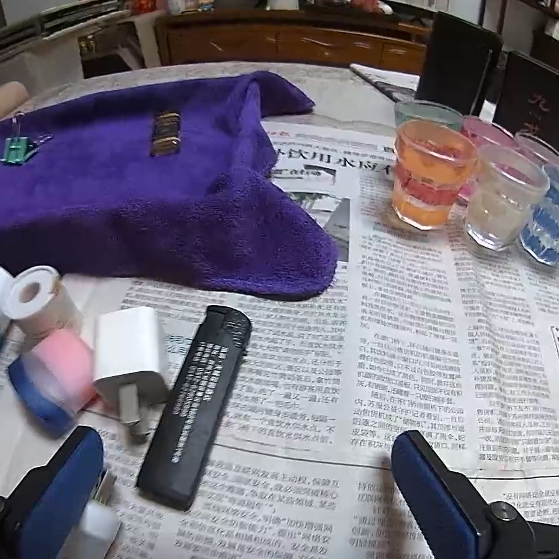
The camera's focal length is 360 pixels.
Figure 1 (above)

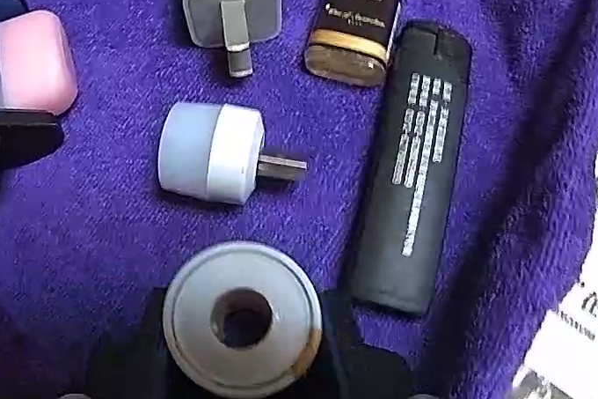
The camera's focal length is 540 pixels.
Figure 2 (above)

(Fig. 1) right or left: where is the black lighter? left
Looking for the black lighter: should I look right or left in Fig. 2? right
